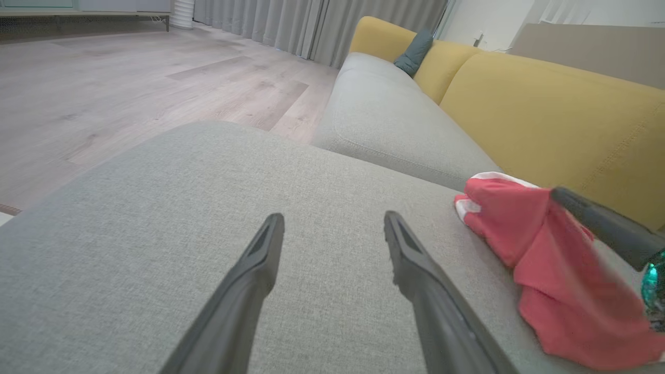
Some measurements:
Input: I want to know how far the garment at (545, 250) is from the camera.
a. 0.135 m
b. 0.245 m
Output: b
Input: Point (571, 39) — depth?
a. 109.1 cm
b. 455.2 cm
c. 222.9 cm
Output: a
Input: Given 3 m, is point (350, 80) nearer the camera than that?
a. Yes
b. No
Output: a
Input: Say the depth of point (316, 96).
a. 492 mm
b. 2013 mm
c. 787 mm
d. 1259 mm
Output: b
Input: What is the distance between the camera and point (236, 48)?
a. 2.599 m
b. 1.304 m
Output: a
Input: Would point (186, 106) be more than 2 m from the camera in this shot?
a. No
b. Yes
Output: a
